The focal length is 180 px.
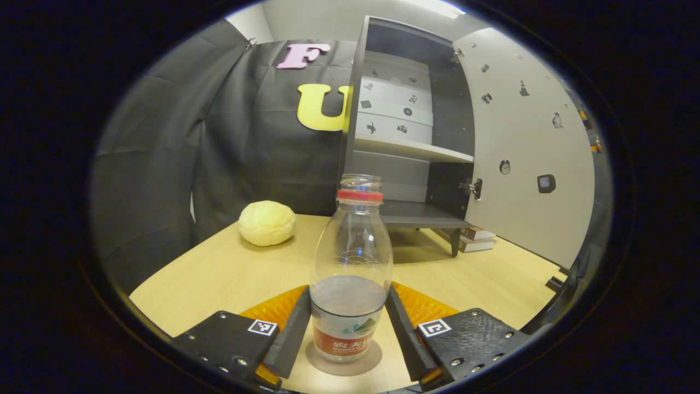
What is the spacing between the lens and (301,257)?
17.03 inches

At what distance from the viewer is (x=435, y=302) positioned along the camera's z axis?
9.4 cm

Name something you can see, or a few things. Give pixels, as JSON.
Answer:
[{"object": "clear bottle", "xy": [351, 268]}, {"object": "round brown coaster", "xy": [343, 368]}, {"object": "dark cabinet", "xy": [407, 137]}]

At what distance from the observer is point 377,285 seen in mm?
103

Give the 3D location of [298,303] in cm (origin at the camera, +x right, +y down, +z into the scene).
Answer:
(-3.7, 8.4, 10.2)

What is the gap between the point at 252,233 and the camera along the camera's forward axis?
416mm

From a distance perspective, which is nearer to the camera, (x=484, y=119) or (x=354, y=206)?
(x=354, y=206)

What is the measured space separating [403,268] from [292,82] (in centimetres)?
103.2

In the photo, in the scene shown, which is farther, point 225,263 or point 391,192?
point 391,192

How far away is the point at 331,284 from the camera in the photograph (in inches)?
4.03

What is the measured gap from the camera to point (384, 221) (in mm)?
384

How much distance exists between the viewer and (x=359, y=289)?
0.100 metres

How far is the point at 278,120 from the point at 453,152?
745 mm

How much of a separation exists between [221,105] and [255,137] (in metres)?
0.349

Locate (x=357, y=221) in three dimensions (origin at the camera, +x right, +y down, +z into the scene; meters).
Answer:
(0.005, 0.015, 0.111)

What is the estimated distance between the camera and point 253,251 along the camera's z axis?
0.413 meters

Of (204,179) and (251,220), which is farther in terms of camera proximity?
(204,179)

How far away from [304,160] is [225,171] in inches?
16.58
